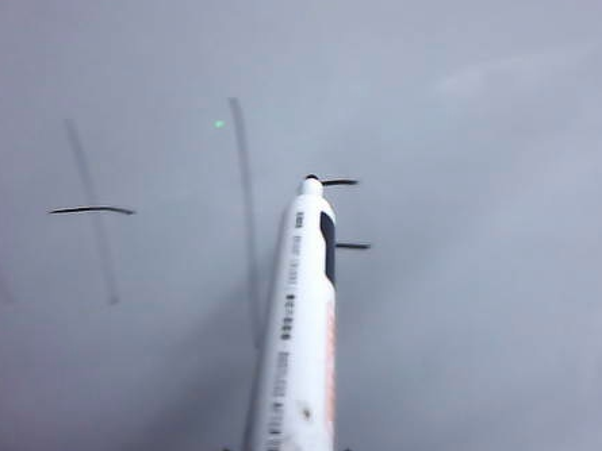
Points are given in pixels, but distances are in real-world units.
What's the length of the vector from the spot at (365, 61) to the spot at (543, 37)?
6.1 centimetres
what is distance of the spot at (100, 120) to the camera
29.3 centimetres
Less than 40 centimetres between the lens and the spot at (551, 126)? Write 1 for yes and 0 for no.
1
